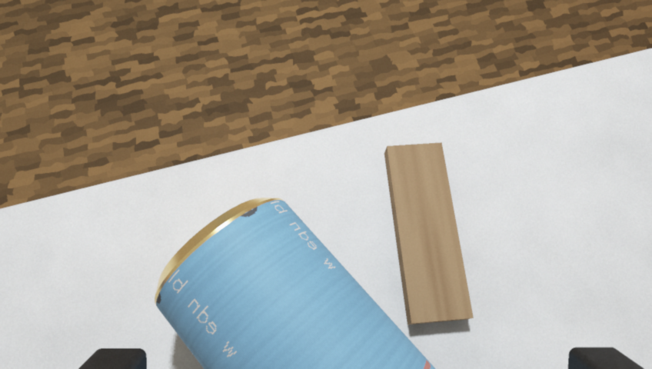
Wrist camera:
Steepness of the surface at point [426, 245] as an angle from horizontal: 0 degrees
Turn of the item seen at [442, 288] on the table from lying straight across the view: 85 degrees
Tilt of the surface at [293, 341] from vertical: 90 degrees
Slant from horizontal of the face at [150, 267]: 0 degrees
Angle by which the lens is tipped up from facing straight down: 20 degrees
